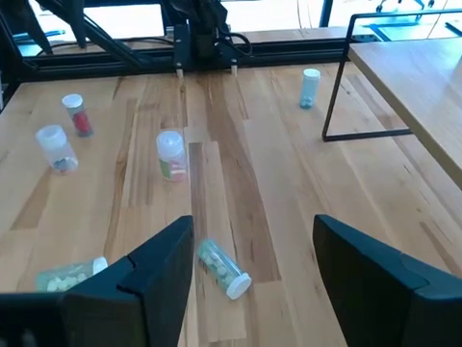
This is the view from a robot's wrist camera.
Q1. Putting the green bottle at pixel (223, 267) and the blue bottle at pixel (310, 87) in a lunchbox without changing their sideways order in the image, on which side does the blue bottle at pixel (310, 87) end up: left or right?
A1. right

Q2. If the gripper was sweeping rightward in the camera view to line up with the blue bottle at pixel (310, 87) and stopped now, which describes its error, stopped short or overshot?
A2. stopped short

